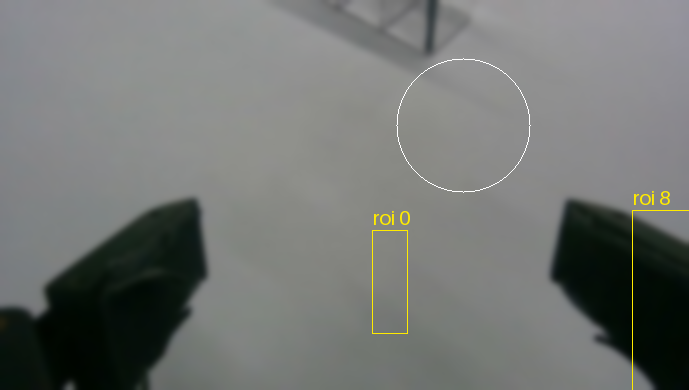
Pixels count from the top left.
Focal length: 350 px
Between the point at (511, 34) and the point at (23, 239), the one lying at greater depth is the point at (511, 34).
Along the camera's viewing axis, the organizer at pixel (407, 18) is 246 millimetres out.
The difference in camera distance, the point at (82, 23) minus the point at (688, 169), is 66 millimetres.
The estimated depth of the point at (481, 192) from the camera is 194 millimetres.
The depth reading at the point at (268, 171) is 202 millimetres.
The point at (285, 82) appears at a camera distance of 234 millimetres.
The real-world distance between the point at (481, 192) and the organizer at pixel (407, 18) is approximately 137 millimetres.
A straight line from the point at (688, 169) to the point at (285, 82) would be 245 millimetres long.
